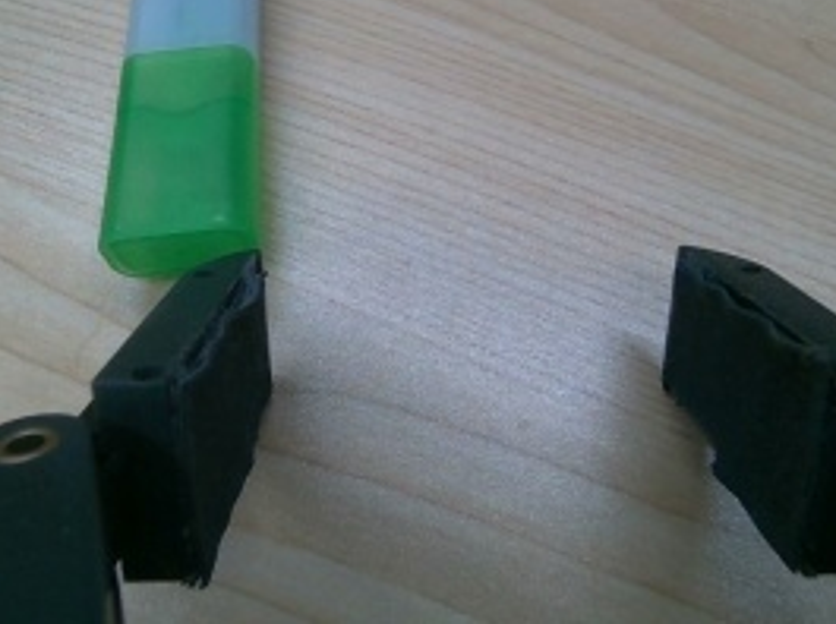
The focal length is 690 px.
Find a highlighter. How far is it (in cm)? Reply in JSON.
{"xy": [184, 165], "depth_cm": 11.0}
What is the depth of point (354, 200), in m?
0.126
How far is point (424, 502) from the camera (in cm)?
9.9
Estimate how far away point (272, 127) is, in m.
0.135
